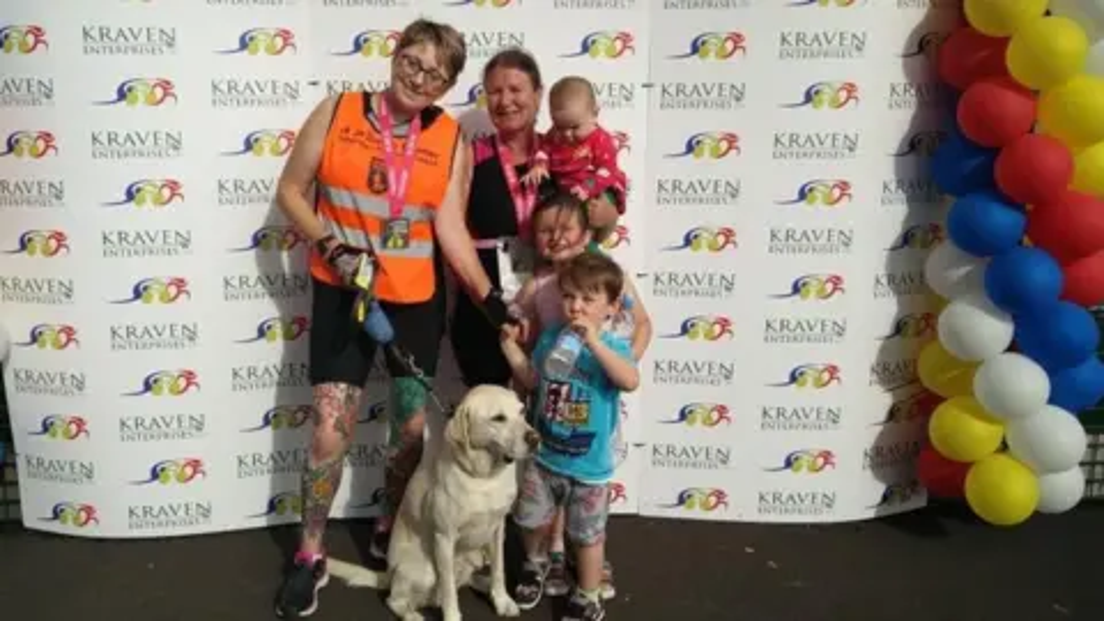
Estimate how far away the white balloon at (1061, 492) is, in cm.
415.8
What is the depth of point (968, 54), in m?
3.982
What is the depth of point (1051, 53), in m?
3.689
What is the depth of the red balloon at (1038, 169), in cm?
375.0
